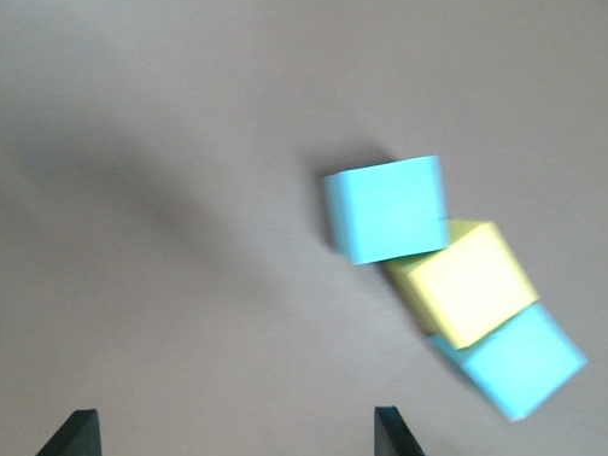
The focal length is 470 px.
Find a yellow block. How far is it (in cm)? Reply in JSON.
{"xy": [463, 290], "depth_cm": 30.6}
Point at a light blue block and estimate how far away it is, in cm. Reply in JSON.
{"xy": [520, 363], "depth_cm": 31.6}
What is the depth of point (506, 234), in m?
0.366
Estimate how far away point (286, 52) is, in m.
0.344
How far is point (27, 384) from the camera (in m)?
0.348
